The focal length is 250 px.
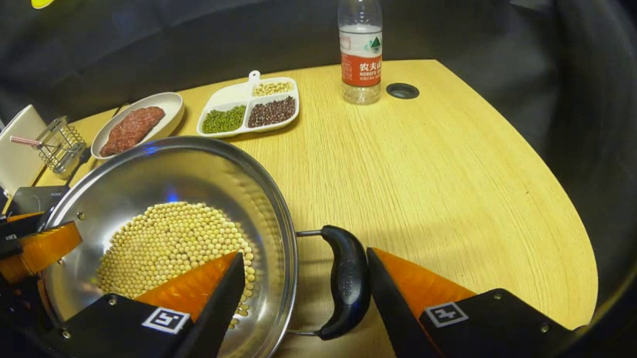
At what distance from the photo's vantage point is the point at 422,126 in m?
0.30

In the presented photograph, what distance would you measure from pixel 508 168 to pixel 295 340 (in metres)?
0.30

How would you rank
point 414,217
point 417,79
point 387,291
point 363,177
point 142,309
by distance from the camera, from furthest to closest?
point 417,79
point 363,177
point 414,217
point 387,291
point 142,309

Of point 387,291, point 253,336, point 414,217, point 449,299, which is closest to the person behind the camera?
point 449,299

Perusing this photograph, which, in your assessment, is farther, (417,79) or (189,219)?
(417,79)

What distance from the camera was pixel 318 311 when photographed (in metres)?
0.17

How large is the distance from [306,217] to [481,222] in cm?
17.2

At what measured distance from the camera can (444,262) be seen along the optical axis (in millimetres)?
180

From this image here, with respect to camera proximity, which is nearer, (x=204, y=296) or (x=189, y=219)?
(x=204, y=296)

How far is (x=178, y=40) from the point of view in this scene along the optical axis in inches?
14.53

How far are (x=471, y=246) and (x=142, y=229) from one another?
1.099 ft

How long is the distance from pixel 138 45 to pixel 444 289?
2.097 feet

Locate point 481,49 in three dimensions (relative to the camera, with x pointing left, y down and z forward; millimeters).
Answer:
(-385, -316, 398)

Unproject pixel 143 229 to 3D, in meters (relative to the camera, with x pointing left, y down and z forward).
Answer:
(0.194, 0.070, 0.223)

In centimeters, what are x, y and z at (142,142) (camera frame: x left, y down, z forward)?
(26.7, -5.8, 30.5)

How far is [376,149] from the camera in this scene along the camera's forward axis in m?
0.28

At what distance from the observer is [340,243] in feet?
0.49

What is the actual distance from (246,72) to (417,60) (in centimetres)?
37.9

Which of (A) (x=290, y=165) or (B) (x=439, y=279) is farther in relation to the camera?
(A) (x=290, y=165)

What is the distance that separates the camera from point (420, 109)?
330mm

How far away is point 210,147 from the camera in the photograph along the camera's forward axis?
0.21m

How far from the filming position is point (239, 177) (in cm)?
20.1

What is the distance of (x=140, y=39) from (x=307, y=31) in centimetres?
36.4
